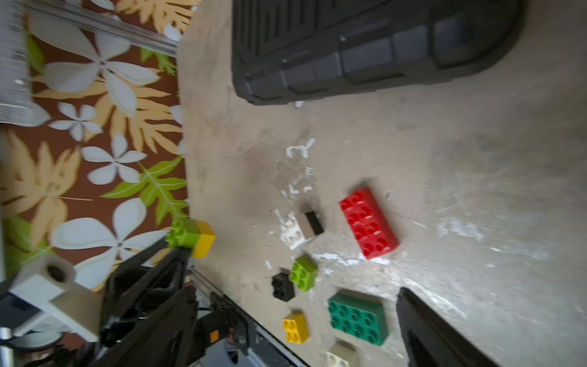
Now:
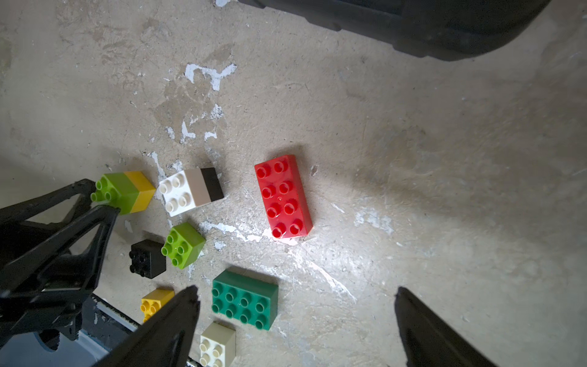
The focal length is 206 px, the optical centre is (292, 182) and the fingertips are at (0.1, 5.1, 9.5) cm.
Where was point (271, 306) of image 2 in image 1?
[378, 322]
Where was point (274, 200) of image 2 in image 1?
[358, 225]
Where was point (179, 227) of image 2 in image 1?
[298, 259]
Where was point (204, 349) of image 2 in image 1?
[331, 363]
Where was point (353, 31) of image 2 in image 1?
[386, 88]
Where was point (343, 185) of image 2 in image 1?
[417, 202]
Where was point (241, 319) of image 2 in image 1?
[355, 334]
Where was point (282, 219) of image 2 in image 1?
[368, 240]
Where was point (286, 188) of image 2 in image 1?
[364, 214]
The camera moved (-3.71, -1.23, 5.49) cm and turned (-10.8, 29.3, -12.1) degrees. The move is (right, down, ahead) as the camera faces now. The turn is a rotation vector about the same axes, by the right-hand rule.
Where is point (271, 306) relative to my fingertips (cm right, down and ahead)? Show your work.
In image 1: (378, 322)
Lens distortion: small
Corrected for the turn = (378, 322) rotated by (10.8, -29.3, 12.1) degrees = (243, 269)
Shift in y = 269 - 306 = -37 px
Pixels from centre = 269 - 182 = 87 px
Depth = (focal length * move down - pixels from centre * move ahead) / shift = (206 * (-1.23) - 87 * 5.49) / (-37) = (-253.38 - 477.63) / (-37) = -731.01 / (-37) = 19.8 cm
Right of the camera ≈ -2.0 cm
Down from the camera ≈ 11.1 cm
From the fingertips = (right, down, depth) - fingertips = (-2.0, 11.1, 19.8) - (0.1, 5.1, 9.5) = (-2.1, 6.0, 10.3) cm
Is that point where the fingertips would close? no
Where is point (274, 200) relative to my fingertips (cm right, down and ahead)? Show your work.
In image 1: (358, 225)
Lens distortion: small
Corrected for the turn = (358, 225) rotated by (10.8, -29.3, 12.1) degrees = (244, 186)
Shift in x = 244 - 274 = -30 px
Pixels from centre = 244 - 292 = -48 px
Depth = (focal length * move right - pixels from centre * move ahead) / shift = (206 * (-3.71) - (-48) * 5.49) / (-30) = (-764.26 - (-263.52)) / (-30) = -500.74 / (-30) = 16.7 cm
Right of the camera = (x - centre x) * depth / focal length = (274 - 292) * 16.7 / 206 = -1.5 cm
Down from the camera = (y - centre y) * depth / focal length = (200 - 182) * 16.7 / 206 = 1.5 cm
From the fingertips = (right, down, depth) - fingertips = (-1.5, 1.5, 16.7) - (0.1, 5.1, 9.5) = (-1.6, -3.6, 7.2) cm
Is that point where the fingertips would close? no
